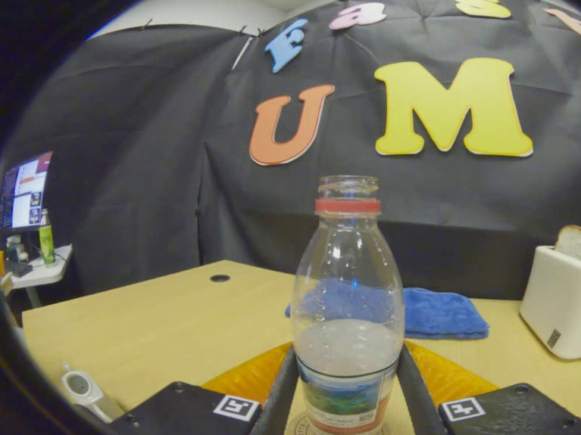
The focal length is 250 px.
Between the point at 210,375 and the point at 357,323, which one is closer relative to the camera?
the point at 357,323

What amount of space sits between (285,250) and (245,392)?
2.227 feet

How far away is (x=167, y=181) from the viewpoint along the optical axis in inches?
35.38

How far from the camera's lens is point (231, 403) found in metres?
0.061

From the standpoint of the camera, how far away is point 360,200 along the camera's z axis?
105 millimetres

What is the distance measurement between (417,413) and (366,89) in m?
0.774

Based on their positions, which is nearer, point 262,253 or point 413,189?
point 413,189

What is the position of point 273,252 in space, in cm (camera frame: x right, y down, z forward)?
(-5.6, 12.1, 78.4)

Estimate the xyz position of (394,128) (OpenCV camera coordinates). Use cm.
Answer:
(24.1, -26.2, 55.0)

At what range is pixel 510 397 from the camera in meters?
0.036

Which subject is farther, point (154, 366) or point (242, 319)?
point (242, 319)

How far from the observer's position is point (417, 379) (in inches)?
2.96

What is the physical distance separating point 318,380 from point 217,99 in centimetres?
125.4

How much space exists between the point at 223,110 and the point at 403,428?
1.248 metres

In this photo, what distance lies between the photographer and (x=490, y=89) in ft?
1.214

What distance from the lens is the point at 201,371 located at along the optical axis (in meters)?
0.230

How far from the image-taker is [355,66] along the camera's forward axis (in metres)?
0.639
